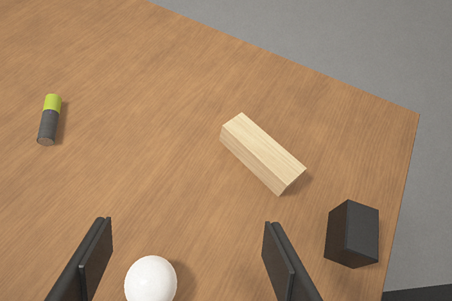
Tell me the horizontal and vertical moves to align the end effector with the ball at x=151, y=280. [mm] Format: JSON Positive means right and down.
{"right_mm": -29, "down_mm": 80}
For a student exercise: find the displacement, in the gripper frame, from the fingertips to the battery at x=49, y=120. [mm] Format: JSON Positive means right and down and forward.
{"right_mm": -161, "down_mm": -16, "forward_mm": 197}
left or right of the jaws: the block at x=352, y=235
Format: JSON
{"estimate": "right"}
